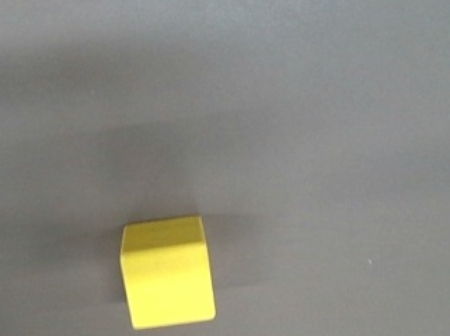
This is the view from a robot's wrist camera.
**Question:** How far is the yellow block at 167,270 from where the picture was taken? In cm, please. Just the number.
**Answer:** 31.1

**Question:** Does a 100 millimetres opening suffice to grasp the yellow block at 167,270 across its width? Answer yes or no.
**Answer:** Yes.

